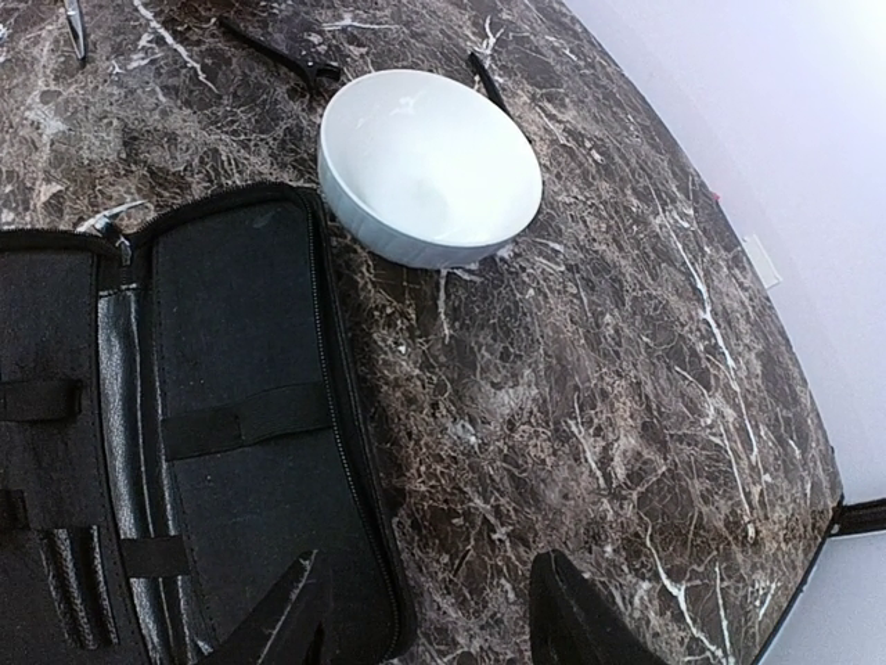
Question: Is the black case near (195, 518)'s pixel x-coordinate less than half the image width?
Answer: yes

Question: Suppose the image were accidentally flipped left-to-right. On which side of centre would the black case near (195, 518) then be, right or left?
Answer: right

